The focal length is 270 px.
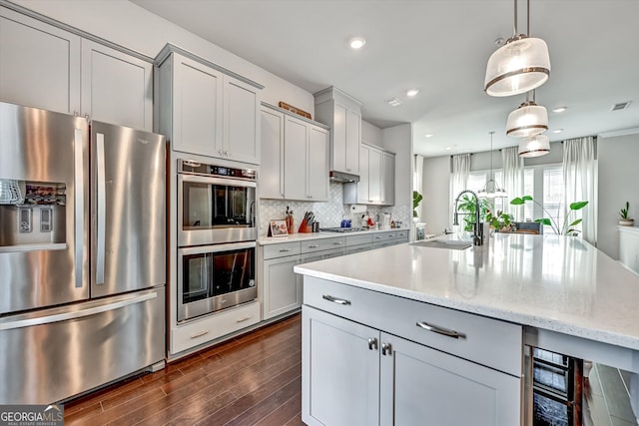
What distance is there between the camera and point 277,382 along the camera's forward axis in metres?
1.93

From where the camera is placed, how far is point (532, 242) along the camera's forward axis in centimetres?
254

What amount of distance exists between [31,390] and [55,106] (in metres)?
1.77

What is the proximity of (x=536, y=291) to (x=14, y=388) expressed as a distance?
2.58m

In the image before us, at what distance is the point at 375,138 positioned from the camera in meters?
5.57

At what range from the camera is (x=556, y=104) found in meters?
4.29

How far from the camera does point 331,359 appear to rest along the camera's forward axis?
4.20 ft

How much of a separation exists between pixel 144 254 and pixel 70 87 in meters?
1.29

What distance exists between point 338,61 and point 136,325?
10.6ft

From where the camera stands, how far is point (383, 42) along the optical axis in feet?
9.16

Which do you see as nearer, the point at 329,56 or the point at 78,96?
the point at 78,96

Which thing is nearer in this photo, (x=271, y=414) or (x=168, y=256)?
(x=271, y=414)

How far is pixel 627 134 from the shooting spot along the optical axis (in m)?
5.47

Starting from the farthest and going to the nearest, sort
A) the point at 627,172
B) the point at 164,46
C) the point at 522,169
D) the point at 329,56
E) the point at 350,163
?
the point at 522,169 → the point at 627,172 → the point at 350,163 → the point at 329,56 → the point at 164,46

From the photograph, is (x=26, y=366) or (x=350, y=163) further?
(x=350, y=163)

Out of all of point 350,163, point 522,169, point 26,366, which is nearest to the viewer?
point 26,366

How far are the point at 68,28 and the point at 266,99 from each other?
189 centimetres

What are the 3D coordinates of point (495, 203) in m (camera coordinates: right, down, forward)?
(4.65, -0.26, 7.17)

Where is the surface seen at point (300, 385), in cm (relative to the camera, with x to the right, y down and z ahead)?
(-14, 120, 189)

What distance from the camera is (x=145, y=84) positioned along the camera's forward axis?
230 cm

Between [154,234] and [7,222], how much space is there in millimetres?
735

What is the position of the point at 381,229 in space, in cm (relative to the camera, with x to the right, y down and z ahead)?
(109, 30, 474)

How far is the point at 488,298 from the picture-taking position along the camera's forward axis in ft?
2.95
